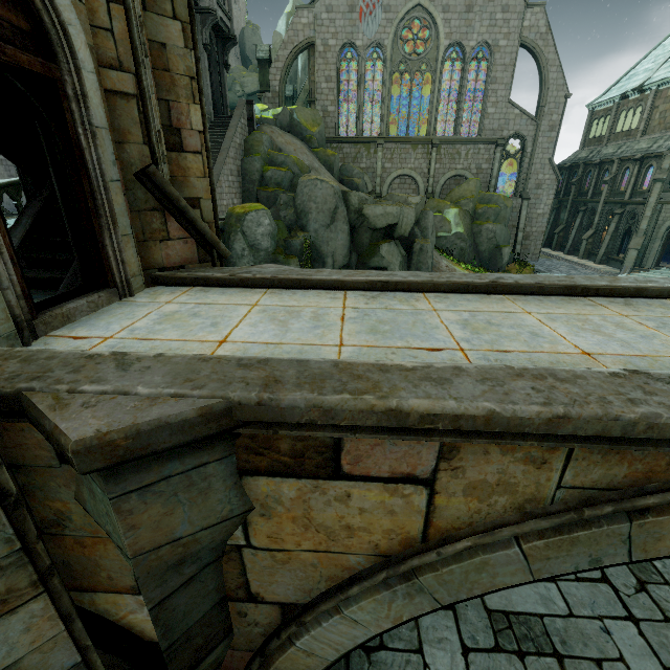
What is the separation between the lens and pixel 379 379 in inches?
100

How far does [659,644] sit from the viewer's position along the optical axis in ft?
16.9

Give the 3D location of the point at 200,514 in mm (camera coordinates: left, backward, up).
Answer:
(1067, -2656, -1424)

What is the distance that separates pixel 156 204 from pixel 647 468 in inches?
264

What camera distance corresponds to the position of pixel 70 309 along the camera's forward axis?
411 cm

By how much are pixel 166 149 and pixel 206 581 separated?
7.51 metres

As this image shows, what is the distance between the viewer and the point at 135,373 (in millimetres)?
2592

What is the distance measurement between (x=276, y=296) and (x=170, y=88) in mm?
5026

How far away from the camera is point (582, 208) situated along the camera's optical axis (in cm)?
3397

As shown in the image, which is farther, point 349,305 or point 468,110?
point 468,110

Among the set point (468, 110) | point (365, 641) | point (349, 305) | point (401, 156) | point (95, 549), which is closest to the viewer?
point (95, 549)

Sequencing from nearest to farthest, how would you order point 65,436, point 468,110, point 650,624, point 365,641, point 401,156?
point 65,436 → point 365,641 → point 650,624 → point 401,156 → point 468,110

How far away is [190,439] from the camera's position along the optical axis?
2242mm

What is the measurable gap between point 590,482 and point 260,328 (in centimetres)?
347

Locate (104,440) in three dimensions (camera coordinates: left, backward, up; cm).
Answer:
(136, -197, -62)

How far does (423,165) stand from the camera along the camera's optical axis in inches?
1224

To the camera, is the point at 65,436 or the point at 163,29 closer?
the point at 65,436

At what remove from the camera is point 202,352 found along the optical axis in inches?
136

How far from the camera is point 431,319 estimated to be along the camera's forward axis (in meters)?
4.41

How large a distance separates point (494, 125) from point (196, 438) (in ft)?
121

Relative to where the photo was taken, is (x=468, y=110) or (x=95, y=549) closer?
(x=95, y=549)

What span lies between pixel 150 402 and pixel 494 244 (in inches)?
1268

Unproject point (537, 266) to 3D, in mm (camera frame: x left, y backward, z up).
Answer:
(-19076, -31547, 6457)
